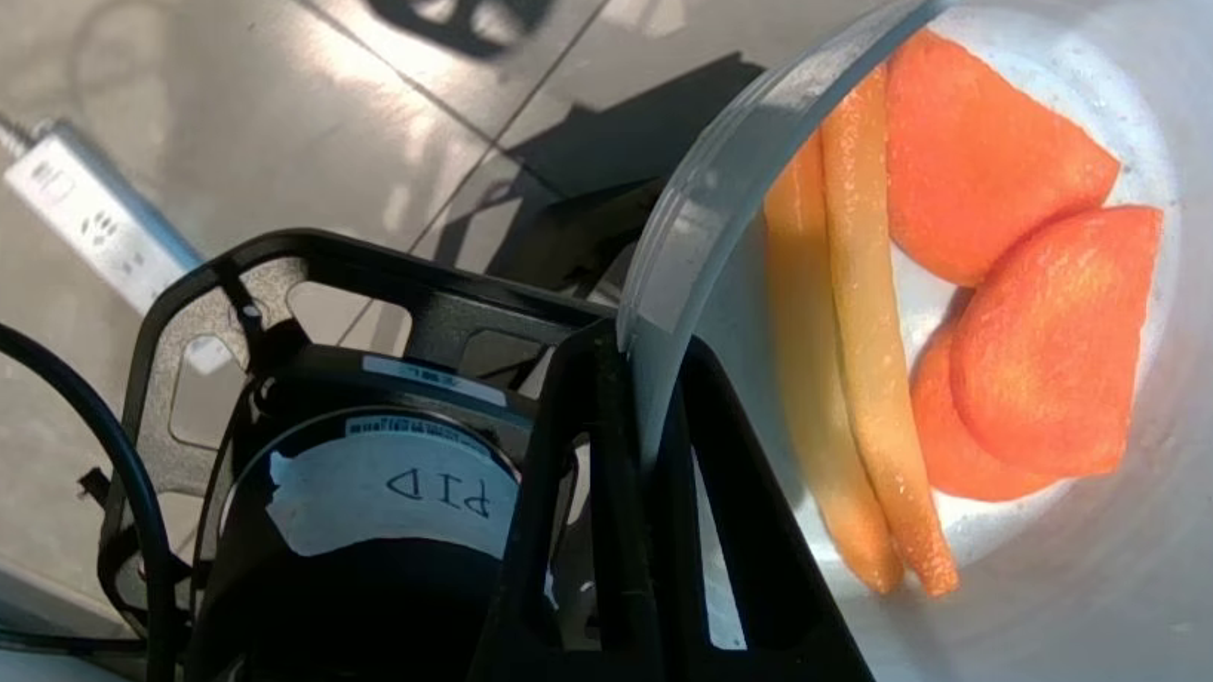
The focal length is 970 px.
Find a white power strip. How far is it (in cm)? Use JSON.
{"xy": [103, 217], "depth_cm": 72.5}
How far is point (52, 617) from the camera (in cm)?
98.6
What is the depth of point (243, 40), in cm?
69.3
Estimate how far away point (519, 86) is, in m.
0.72
